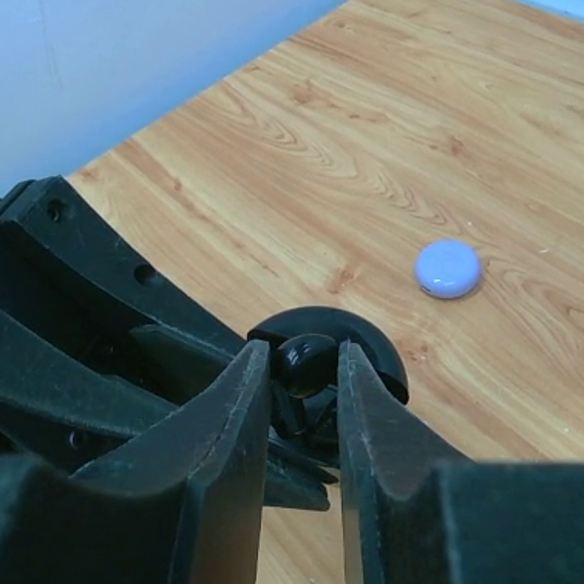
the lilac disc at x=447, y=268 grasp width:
48 mm
